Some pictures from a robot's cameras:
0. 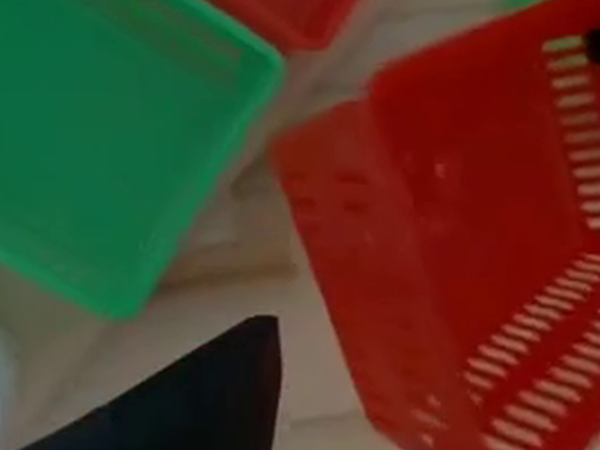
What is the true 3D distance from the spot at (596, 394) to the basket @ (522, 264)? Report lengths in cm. 5.8 cm
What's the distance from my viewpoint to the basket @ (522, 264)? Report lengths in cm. 25.4 cm
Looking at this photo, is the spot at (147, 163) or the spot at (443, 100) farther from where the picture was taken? The spot at (147, 163)
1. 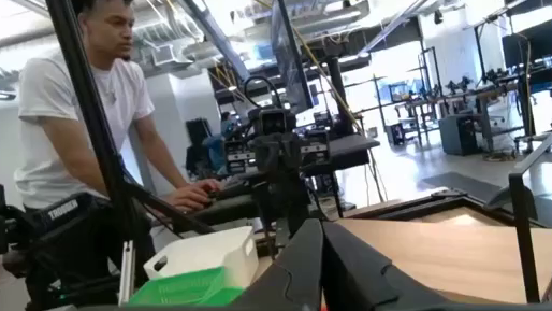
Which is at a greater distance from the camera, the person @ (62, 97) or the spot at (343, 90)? The spot at (343, 90)
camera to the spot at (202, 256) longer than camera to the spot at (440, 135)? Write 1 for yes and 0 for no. 0
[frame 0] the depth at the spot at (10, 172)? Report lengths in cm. 31.1 cm
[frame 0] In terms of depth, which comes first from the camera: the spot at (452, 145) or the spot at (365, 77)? The spot at (452, 145)
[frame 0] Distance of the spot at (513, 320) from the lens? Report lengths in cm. 24.8 cm
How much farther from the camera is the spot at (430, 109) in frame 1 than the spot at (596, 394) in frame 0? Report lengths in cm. 497.9 cm
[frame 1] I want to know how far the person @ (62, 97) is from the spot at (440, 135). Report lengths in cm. 518.0 cm
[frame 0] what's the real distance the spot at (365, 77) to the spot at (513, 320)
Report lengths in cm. 17.5 cm
